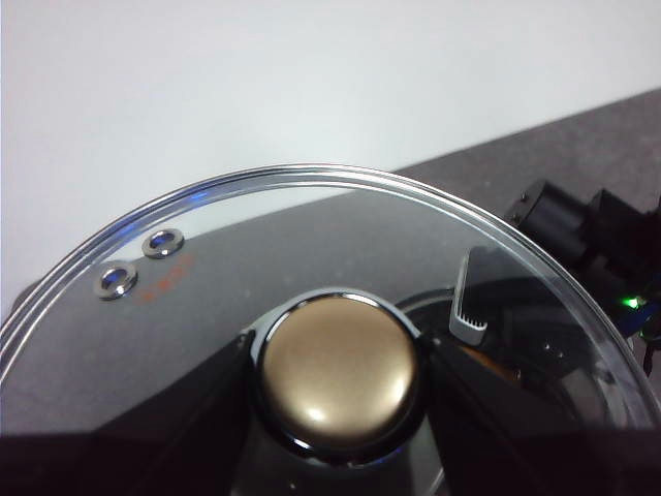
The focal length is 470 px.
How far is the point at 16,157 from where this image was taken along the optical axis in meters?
0.68

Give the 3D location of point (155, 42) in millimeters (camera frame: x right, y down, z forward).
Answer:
(-255, -287, 658)

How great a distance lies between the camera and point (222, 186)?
232 mm

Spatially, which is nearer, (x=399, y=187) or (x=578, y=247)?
(x=399, y=187)

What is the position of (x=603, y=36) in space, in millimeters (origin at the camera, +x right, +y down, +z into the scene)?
(495, -396, 877)

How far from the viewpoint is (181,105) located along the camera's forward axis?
71.9 centimetres

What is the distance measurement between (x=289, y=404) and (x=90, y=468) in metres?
0.06

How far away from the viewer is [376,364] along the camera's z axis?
117 millimetres

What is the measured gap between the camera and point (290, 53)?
2.383 ft

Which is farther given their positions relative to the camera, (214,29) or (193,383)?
(214,29)

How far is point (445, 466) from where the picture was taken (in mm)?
117

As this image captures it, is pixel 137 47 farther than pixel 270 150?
No

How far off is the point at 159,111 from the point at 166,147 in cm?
5.9

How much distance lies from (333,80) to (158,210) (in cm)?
61.0

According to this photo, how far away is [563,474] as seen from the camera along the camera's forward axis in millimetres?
68

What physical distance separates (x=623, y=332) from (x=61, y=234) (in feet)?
2.61

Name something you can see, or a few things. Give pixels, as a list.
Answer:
- glass lid [290,228]

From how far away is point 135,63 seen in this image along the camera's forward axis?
66.5 centimetres
